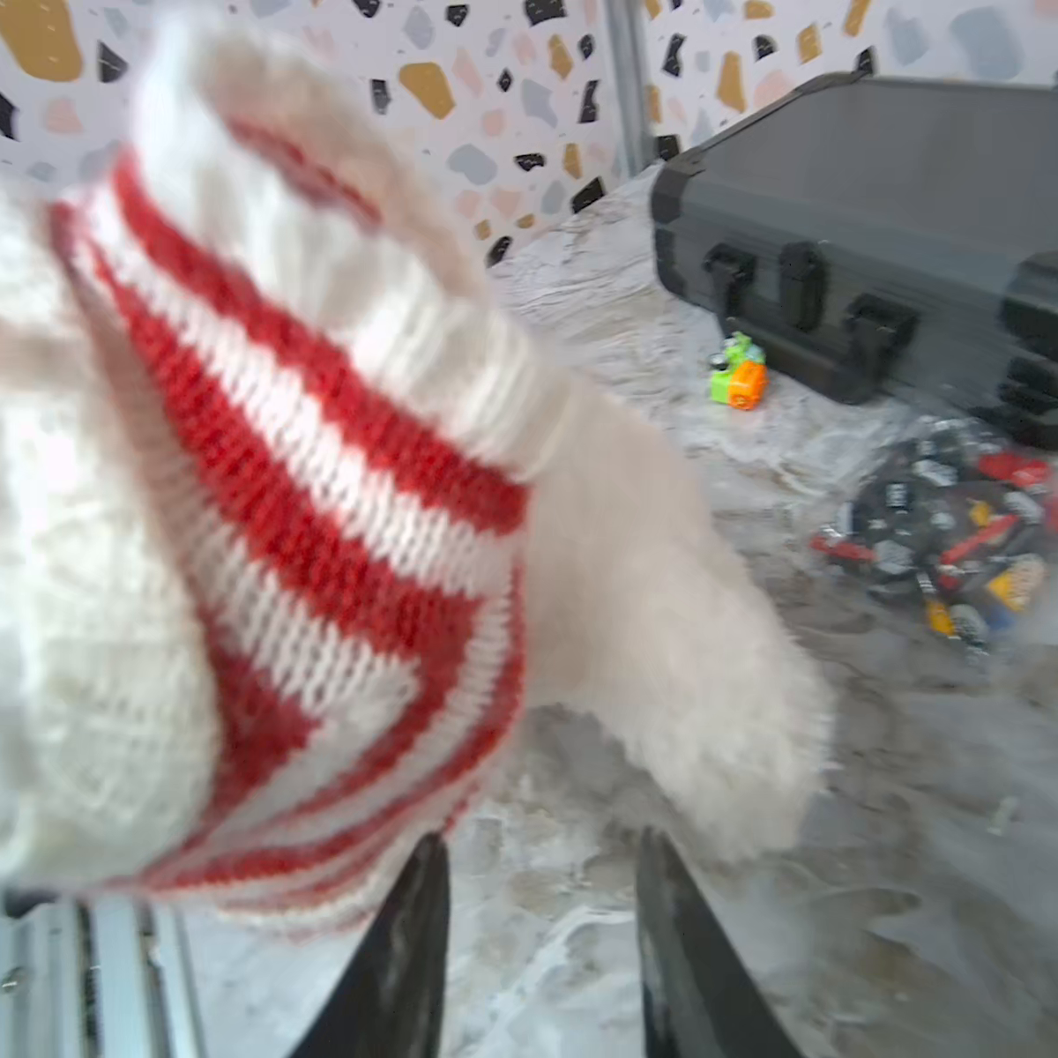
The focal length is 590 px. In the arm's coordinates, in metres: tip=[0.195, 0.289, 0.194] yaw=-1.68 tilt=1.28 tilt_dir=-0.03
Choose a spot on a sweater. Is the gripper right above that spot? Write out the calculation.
Sweater: pixel (305, 477)
Going straight down, the gripper lands at: (670, 1040)
Offset right in the image: about -0.010 m
Offset up in the image: about 0.020 m
Image right, in the arm's axes = (cos(yaw), sin(yaw)) = (cos(-1.68), sin(-1.68)) = (-0.109, -0.994)
Image up, in the arm's axes = (-sin(yaw), cos(yaw)) = (0.994, -0.109)
Move = offset right * image right + offset up * image up = -0.010 * (-0.109, -0.994) + 0.020 * (0.994, -0.109) = (0.021, 0.008) m
Target = tip + move = (0.195, 0.289) + (0.021, 0.008) = (0.216, 0.297) m
Distance to move = sqrt(0.021^2 + 0.008^2) = 0.022 m
Lined up (within 0.02 m)? 0.022 >= 0.02, so no
